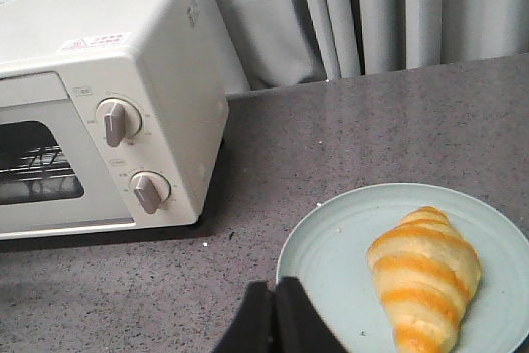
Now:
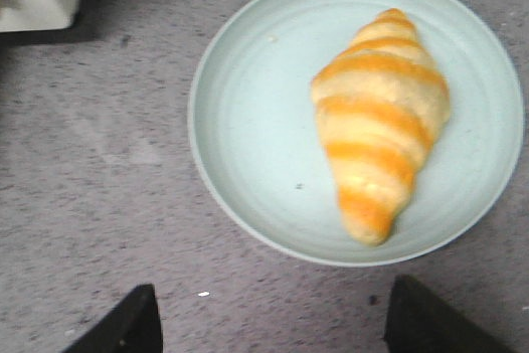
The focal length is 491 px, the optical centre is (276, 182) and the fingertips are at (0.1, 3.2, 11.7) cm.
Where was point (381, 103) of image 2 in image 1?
[420, 258]
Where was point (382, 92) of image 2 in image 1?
[420, 250]
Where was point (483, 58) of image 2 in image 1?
[504, 237]
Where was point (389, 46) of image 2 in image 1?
[424, 224]
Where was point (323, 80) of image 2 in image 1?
[375, 248]
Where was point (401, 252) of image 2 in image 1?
out of view
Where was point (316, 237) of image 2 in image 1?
out of view
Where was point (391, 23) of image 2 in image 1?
[426, 212]
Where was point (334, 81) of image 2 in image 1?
[383, 246]
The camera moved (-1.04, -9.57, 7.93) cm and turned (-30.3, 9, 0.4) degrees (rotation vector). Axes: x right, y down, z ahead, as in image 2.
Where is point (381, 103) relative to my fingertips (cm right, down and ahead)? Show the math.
Match in image 1: (420, 258)
Lens distortion: small
Without the rotation = (420, 258) rotated by (30.3, -9, -0.4) degrees = (343, -11)
Shift in y = -11 - 103 = -114 px
Pixels from centre = -11 - 182 = -193 px
Depth = (focal length · move down - pixels from centre · move ahead) / shift = (491 · (-9.57) - (-193) · 7.93) / (-114) = (-4698.87 - (-1530.49)) / (-114) = -3168.38 / (-114) = 27.8 cm
Right of the camera = (x - centre x) · depth / focal length = (381 - 276) · 27.8 / 491 = 5.9 cm
Down from the camera = (y - centre y) · depth / focal length = (103 - 182) · 27.8 / 491 = -4.5 cm
From the fingertips = (right, down, depth) - fingertips = (5.9, -4.5, 27.8) - (0.1, 3.2, 11.7) = (5.8, -7.7, 16.1) cm
Between the fingers? no
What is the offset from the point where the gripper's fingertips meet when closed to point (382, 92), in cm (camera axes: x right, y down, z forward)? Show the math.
Match in image 1: (420, 250)
Lens distortion: small
Without the rotation = (420, 250) rotated by (30.3, -9, -0.4) degrees = (344, -20)
Shift in y = -20 - 92 = -112 px
Pixels from centre = -20 - 182 = -202 px
Depth = (focal length · move down - pixels from centre · move ahead) / shift = (491 · (-9.57) - (-202) · 7.93) / (-112) = (-4698.87 - (-1601.86)) / (-112) = -3097.01 / (-112) = 27.7 cm
Right of the camera = (x - centre x) · depth / focal length = (382 - 276) · 27.7 / 491 = 6.0 cm
Down from the camera = (y - centre y) · depth / focal length = (92 - 182) · 27.7 / 491 = -5.1 cm
From the fingertips = (right, down, depth) - fingertips = (6.0, -5.1, 27.7) - (0.1, 3.2, 11.7) = (5.9, -8.3, 16.0) cm
Between the fingers? no
